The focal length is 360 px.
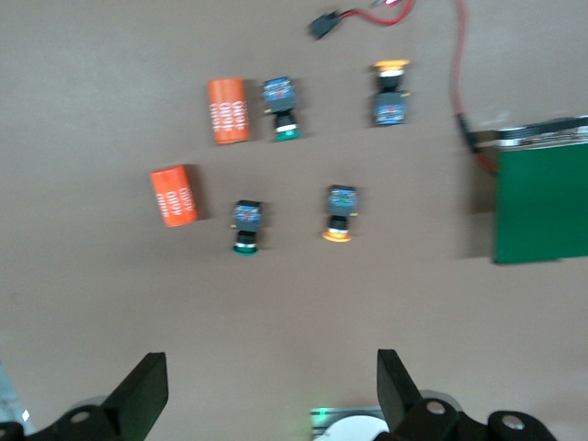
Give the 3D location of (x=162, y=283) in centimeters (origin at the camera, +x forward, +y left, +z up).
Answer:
(59.5, 22.6, -9.9)

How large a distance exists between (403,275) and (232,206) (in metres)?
0.288

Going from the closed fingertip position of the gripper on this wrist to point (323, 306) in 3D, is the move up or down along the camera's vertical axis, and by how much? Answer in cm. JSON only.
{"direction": "down", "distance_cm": 7.3}

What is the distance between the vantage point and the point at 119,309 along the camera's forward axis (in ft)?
2.022

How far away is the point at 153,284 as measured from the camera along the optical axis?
1.956ft

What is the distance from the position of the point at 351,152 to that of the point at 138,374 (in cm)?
42.9

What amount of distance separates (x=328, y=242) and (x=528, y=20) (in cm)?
38.3

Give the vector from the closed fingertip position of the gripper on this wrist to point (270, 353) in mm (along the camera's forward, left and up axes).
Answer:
(465, 36, -166)

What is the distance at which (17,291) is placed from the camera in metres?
0.616

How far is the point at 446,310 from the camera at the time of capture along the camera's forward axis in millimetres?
578

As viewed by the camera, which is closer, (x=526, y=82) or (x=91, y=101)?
(x=526, y=82)

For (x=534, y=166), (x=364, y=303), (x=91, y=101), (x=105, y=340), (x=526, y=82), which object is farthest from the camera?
(x=105, y=340)

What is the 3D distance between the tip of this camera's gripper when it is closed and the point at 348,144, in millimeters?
389

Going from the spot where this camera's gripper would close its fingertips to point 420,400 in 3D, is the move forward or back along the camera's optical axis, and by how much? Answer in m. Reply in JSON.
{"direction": "back", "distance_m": 0.051}

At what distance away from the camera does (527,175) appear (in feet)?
1.416

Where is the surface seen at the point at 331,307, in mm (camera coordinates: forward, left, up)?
(590, -57, -137)

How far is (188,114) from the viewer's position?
0.501 metres

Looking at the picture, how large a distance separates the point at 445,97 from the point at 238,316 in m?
0.462

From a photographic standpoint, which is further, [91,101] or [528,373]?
[528,373]

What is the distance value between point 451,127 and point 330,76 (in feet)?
0.586

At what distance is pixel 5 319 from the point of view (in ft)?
2.092

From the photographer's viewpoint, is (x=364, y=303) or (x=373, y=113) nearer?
(x=373, y=113)

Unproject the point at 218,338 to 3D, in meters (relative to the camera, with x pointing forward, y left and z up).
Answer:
(0.626, 0.139, -0.201)

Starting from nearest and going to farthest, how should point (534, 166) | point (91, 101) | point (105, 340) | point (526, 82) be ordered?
point (534, 166) → point (526, 82) → point (91, 101) → point (105, 340)

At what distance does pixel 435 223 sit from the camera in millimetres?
530

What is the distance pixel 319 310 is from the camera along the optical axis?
0.594 m

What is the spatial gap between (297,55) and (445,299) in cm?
43.1
